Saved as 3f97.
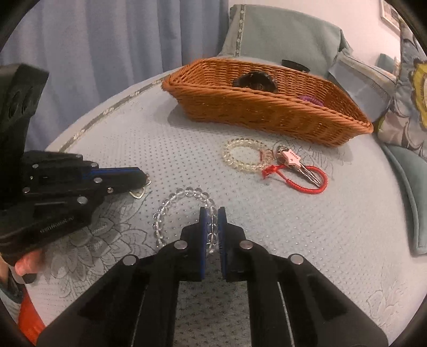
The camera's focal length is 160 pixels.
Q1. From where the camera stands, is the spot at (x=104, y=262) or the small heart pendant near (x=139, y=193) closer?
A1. Closer: the spot at (x=104, y=262)

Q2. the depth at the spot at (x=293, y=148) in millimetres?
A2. Roughly 184 millimetres.

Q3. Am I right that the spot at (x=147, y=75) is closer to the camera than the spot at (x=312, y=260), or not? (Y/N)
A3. N

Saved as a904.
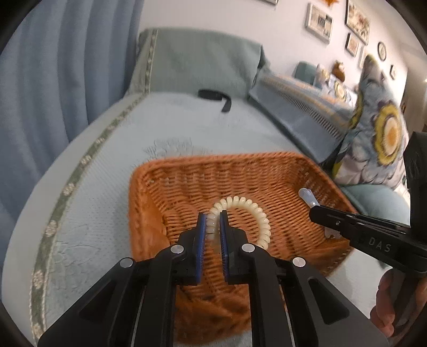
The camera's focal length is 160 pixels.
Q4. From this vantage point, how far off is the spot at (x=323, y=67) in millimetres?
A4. It's roughly 799 millimetres from the lens.

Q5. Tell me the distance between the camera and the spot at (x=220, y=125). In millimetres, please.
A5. Roughly 484 millimetres.

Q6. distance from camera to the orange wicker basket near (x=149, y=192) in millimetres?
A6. About 178 millimetres.

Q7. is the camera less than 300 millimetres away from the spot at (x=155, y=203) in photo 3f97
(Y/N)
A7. Y

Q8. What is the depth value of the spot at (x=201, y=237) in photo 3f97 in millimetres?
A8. I'd estimate 85 millimetres.

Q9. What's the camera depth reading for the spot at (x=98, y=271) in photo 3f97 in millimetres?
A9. Maybe 92 millimetres.

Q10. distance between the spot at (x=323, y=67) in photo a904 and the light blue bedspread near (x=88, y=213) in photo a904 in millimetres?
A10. The distance is about 1440 millimetres.

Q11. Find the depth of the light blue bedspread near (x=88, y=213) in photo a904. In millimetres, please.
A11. Around 181 millimetres.

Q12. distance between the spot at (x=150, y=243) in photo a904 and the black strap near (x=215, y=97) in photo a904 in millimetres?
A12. Around 850 millimetres.

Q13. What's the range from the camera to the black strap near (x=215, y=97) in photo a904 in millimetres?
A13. It's 817 millimetres away.

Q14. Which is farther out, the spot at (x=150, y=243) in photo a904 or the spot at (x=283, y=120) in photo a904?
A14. the spot at (x=283, y=120) in photo a904

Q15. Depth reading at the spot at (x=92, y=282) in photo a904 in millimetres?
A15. Depth: 115 millimetres.

